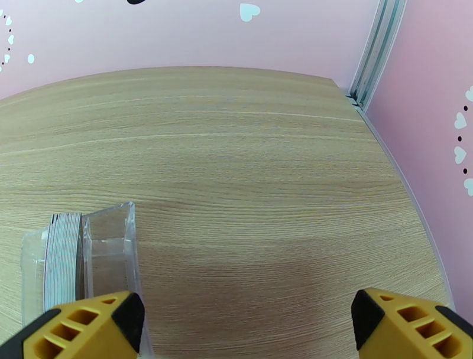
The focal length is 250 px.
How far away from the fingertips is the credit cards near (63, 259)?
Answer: I'd put it at 10.1 centimetres.
